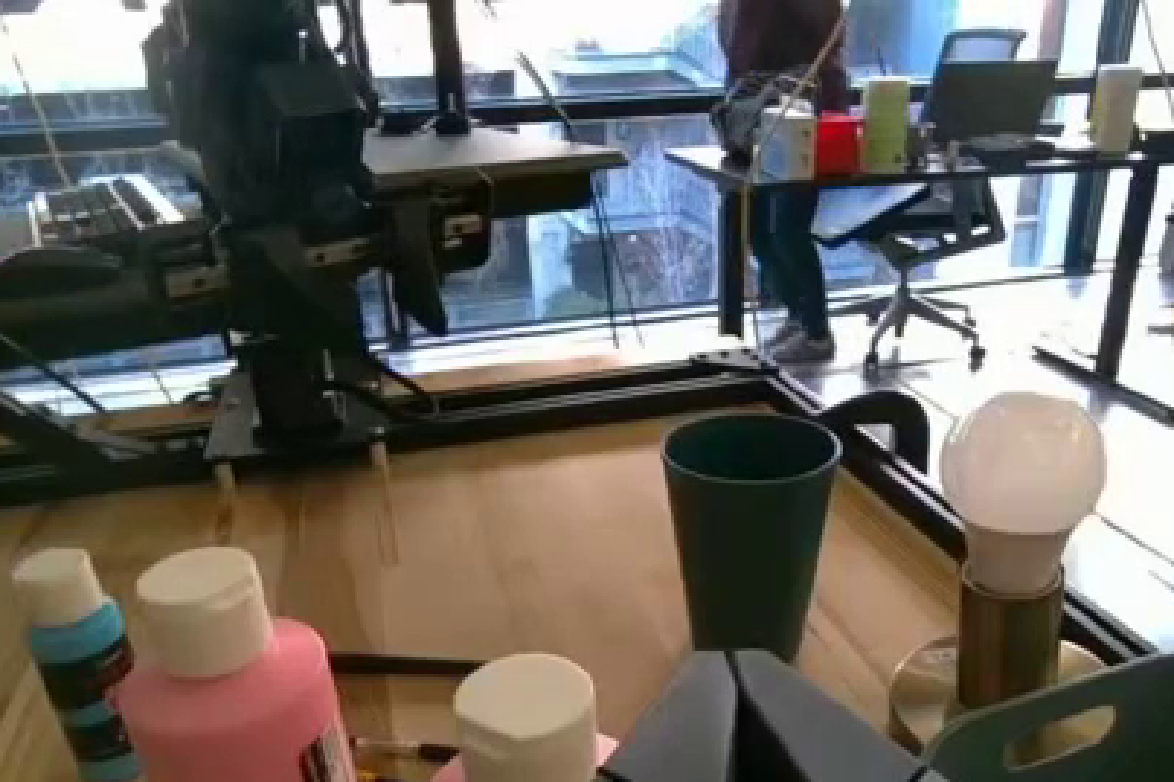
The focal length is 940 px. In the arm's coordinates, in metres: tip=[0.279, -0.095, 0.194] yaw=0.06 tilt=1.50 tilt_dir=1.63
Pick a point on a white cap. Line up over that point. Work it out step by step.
White cap: at (524, 696)
Going straight down, the gripper lands: below the image
Offset right in the image ≈ -0.037 m
Offset up in the image ≈ 0.055 m
Image right, in the arm's axes = (cos(yaw), sin(yaw)) = (cos(0.06), sin(0.06)) = (0.998, 0.060)
Image up, in the arm's axes = (-sin(yaw), cos(yaw)) = (-0.060, 0.998)
Move = offset right · image right + offset up · image up = -0.037 · (0.998, 0.060) + 0.055 · (-0.060, 0.998) = (-0.040, 0.053) m
New position = tip + move = (0.279, -0.095) + (-0.040, 0.053) = (0.239, -0.042) m
Distance to move = √((-0.040)² + 0.053²) = 0.066 m
Lined up before the move (within 0.02 m)? 0.066 ≥ 0.02, so no
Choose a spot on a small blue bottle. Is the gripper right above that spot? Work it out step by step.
Small blue bottle: at (77, 643)
Going straight down, the gripper lands: below the image
Offset right in the image ≈ -0.241 m
Offset up in the image ≈ 0.219 m
Image right, in the arm's axes = (cos(yaw), sin(yaw)) = (cos(0.06), sin(0.06)) = (0.998, 0.060)
Image up, in the arm's axes = (-sin(yaw), cos(yaw)) = (-0.060, 0.998)
Move = offset right · image right + offset up · image up = -0.241 · (0.998, 0.060) + 0.219 · (-0.060, 0.998) = (-0.254, 0.204) m
New position = tip + move = (0.279, -0.095) + (-0.254, 0.204) = (0.025, 0.109) m
Distance to move = √((-0.254)² + 0.204²) = 0.326 m
Lined up (within 0.02 m)? 0.326 ≥ 0.02, so no
